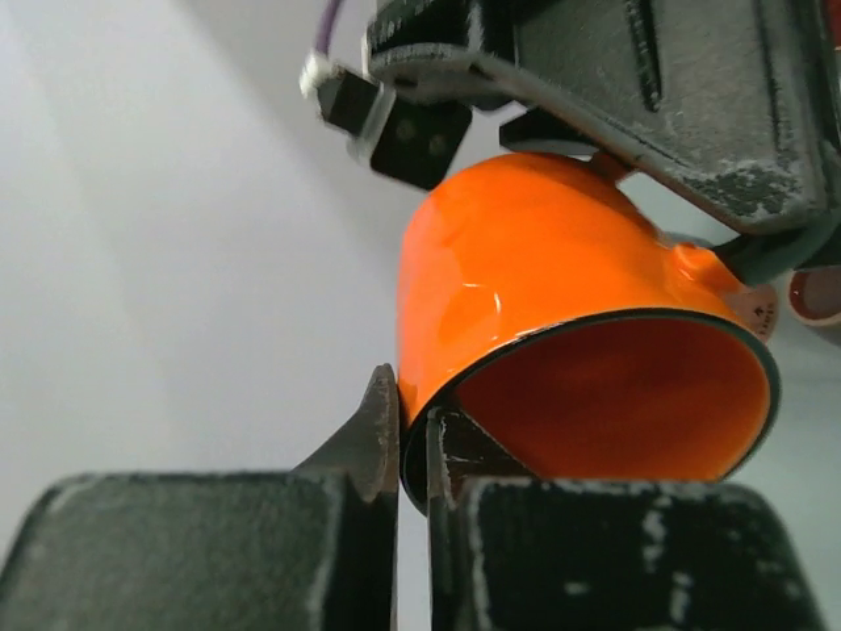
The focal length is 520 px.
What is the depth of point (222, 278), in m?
0.582
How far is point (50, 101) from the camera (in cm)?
52.9
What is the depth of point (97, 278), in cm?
54.6
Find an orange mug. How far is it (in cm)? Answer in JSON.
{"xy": [492, 341], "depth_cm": 10.4}
